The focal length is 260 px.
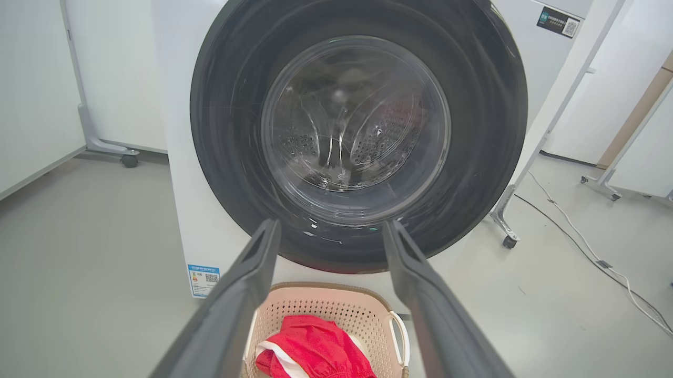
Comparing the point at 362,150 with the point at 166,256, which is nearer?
the point at 362,150

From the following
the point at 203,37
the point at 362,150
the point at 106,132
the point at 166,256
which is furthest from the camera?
the point at 106,132

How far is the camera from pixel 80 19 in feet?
2.485

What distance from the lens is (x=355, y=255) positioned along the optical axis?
48.0 centimetres

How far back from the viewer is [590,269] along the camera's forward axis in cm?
113.5

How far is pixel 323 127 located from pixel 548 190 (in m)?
2.263

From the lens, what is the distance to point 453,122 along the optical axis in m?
0.378

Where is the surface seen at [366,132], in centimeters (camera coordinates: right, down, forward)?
(4.8, -12.3, 44.2)

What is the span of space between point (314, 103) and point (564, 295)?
1.150 meters

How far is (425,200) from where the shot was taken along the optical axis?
0.446 meters

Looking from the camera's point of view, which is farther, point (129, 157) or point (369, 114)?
point (129, 157)

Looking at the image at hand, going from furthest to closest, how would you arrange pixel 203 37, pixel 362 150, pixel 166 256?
pixel 166 256
pixel 362 150
pixel 203 37

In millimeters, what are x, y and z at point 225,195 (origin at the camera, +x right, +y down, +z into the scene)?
(-187, -13, 422)

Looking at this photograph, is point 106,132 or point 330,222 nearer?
point 330,222

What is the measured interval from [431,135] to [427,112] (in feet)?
0.126

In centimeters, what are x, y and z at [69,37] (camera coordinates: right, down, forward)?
(-88.7, -54.9, 77.1)

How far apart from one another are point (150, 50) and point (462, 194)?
1040 mm

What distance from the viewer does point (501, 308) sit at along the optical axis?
0.818 meters

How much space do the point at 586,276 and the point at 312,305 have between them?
123.0cm

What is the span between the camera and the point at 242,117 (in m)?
0.382

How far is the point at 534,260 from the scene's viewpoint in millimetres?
1098

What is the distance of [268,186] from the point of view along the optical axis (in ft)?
1.440

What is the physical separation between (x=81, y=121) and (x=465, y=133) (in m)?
1.296
